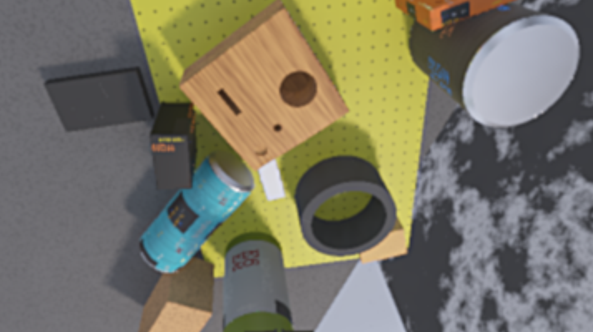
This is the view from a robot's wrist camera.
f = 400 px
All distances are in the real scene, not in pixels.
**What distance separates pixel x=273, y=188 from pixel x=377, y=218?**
11.4 cm.

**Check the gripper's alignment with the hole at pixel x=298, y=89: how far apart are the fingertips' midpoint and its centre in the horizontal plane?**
5.0 cm.

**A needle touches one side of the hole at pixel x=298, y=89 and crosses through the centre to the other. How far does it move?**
3.1 cm.

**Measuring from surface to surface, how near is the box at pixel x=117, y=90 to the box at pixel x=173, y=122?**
0.7 cm.

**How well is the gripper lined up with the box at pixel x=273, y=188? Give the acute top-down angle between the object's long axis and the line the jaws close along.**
78°.

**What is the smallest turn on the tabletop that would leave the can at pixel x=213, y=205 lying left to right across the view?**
49°.

